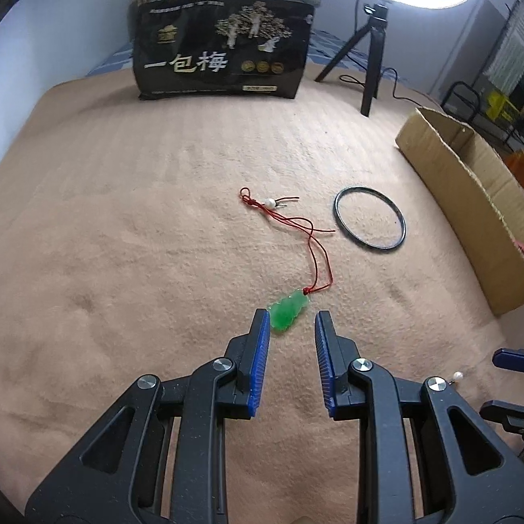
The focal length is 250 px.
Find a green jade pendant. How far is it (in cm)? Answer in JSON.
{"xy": [286, 310], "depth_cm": 15.1}
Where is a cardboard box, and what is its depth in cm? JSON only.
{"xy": [485, 206], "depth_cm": 17.7}
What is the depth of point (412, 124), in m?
0.247
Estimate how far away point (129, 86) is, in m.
0.268
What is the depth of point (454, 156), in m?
0.197
